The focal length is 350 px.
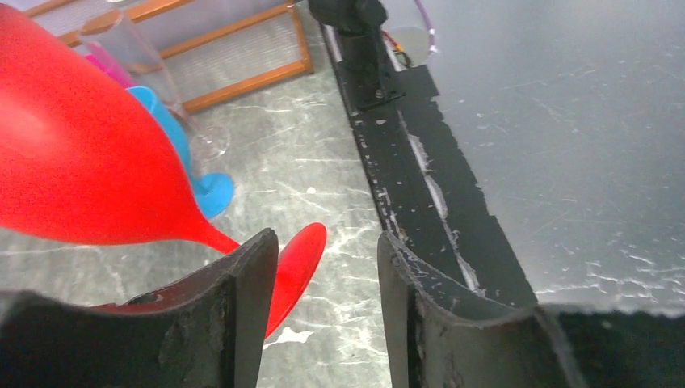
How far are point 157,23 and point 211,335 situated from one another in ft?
2.56

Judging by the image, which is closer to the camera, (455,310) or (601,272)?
(455,310)

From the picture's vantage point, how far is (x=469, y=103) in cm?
45.6

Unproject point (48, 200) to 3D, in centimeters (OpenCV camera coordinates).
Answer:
(-11.2, 0.1, 13.1)

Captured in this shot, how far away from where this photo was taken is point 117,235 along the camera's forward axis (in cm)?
15.3

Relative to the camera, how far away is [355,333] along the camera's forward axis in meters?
0.36

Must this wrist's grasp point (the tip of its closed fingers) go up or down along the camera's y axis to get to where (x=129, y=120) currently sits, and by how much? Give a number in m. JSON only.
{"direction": "up", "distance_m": 0.049}

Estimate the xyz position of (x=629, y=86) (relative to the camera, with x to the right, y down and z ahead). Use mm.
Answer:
(347, -133, 415)

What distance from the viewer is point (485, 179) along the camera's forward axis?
1.313 feet

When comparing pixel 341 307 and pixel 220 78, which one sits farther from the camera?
pixel 220 78

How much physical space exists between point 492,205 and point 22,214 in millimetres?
383

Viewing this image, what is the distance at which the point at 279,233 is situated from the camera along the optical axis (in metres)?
0.43

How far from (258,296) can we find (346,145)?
1.216 feet

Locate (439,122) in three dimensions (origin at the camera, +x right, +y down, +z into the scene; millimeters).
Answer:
(126, -96, 451)

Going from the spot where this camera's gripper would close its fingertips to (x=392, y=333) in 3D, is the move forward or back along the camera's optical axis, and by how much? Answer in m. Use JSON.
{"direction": "back", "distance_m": 0.035}

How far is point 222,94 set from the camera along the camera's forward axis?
1.831ft

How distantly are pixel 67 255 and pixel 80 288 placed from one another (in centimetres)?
6.7

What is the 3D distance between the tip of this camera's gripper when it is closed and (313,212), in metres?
0.29

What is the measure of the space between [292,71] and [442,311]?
0.53m

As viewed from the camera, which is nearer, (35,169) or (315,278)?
(35,169)

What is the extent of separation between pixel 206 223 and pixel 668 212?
42.4 cm

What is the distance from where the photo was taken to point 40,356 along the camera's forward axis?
38 millimetres

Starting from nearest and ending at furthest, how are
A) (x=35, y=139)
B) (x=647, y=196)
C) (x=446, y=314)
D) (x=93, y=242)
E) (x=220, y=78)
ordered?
(x=446, y=314)
(x=35, y=139)
(x=93, y=242)
(x=647, y=196)
(x=220, y=78)

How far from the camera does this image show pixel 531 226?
1.193 feet

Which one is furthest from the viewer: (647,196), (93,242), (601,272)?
(647,196)

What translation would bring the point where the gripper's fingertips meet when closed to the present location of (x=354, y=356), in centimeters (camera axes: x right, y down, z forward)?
(1.9, 14.2, 19.7)

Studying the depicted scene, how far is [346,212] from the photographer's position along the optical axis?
42.5 cm
